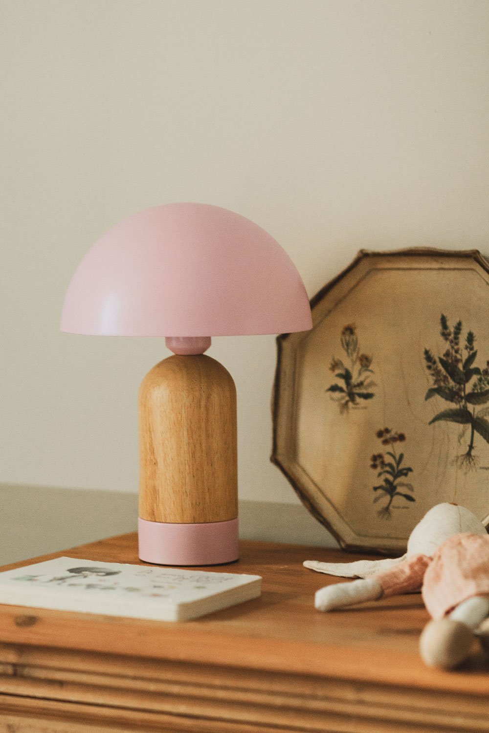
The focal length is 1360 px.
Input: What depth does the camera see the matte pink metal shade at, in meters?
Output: 1.30 m.
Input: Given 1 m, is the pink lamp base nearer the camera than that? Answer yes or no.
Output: No.
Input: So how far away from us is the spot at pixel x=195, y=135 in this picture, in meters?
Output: 1.60 m.
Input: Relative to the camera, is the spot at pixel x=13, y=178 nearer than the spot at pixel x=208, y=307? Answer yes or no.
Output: No.
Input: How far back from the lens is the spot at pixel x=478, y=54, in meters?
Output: 1.47 m.
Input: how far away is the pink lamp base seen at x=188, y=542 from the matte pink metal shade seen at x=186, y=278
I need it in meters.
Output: 0.28 m.
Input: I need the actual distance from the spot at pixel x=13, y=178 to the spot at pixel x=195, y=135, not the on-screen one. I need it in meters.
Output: 0.26 m.
